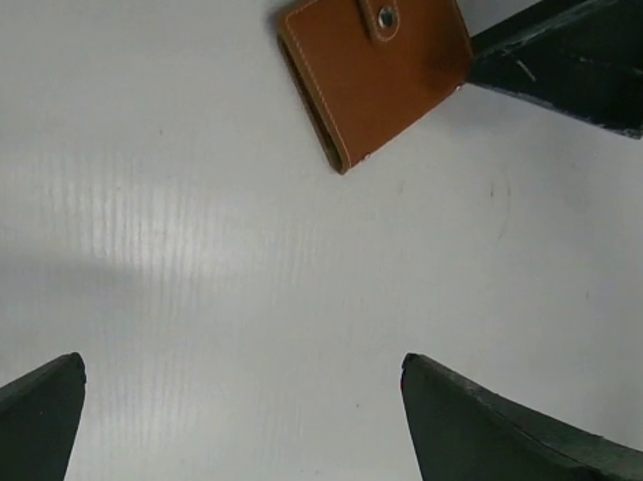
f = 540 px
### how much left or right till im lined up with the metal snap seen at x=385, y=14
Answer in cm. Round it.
right: 7 cm

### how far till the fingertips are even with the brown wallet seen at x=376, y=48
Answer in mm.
175 mm

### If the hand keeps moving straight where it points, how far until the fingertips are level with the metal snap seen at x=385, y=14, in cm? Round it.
19 cm

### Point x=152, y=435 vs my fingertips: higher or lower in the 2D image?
lower

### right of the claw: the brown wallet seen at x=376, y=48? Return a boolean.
true

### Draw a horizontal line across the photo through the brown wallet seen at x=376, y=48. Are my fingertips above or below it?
below

